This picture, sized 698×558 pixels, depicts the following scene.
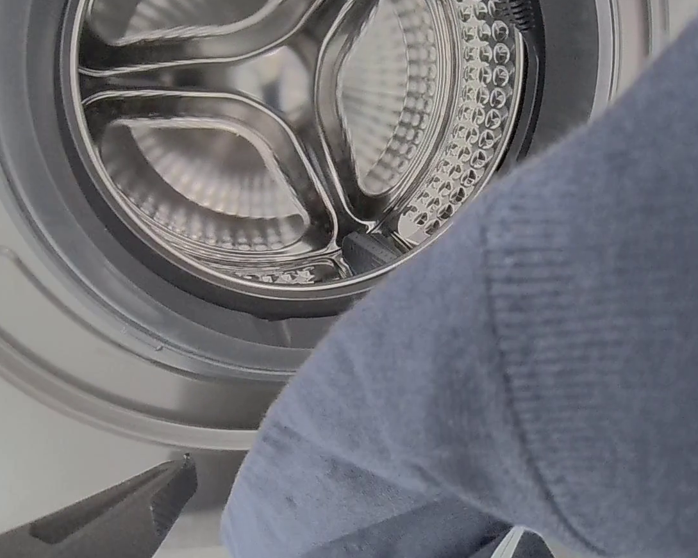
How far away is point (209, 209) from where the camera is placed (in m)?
0.398

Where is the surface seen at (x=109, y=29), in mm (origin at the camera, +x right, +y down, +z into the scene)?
(-253, -272, 257)

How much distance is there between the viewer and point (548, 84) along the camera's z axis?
0.192 metres

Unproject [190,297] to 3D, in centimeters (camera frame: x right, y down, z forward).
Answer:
(-9.5, 1.1, 18.8)

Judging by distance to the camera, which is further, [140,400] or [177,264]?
[177,264]

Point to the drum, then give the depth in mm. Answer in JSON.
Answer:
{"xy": [243, 60], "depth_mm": 314}

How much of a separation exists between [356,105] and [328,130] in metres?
0.050

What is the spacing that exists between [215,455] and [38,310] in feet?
0.462

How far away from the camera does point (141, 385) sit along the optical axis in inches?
6.15

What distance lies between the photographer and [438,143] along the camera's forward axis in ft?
1.486

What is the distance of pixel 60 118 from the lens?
0.386ft

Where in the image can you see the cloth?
(654, 316)

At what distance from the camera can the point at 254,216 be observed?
43.1 centimetres

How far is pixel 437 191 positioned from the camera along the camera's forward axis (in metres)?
0.449

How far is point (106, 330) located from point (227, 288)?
90 mm

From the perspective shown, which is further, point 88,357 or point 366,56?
point 366,56

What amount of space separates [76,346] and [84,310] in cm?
2.5

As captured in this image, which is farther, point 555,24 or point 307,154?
point 307,154

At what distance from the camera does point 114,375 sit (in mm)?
147
